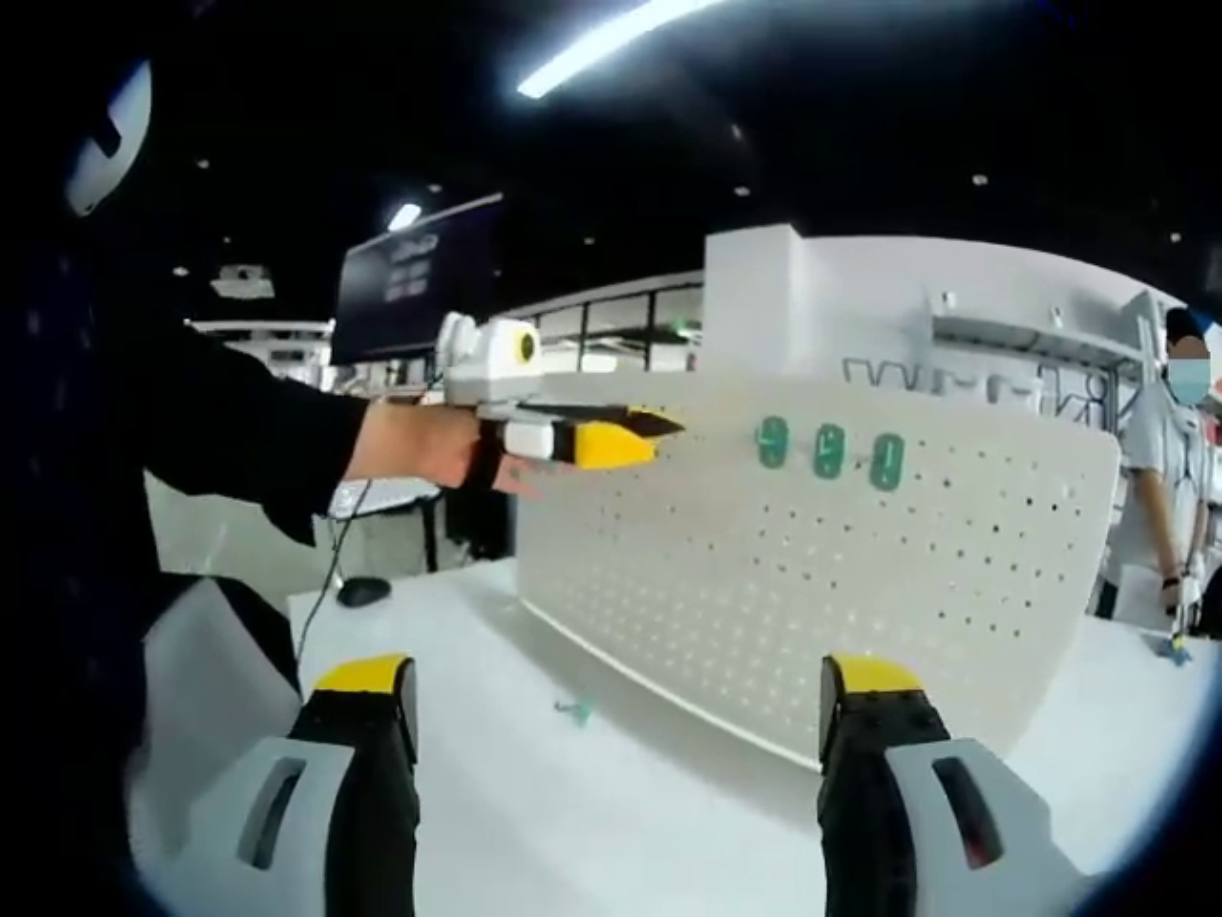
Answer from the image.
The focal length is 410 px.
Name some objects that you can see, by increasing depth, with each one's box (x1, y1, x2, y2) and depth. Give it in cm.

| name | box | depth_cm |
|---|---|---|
| small green plastic piece | [871, 434, 905, 493] | 26.6 |
| small green plastic piece | [813, 424, 846, 480] | 30.2 |
| white pegboard | [517, 373, 1119, 764] | 32.8 |
| small green plastic piece | [756, 415, 789, 470] | 33.6 |
| black computer mouse | [336, 577, 391, 609] | 52.7 |
| black wall-mounted screen | [332, 203, 498, 365] | 76.8 |

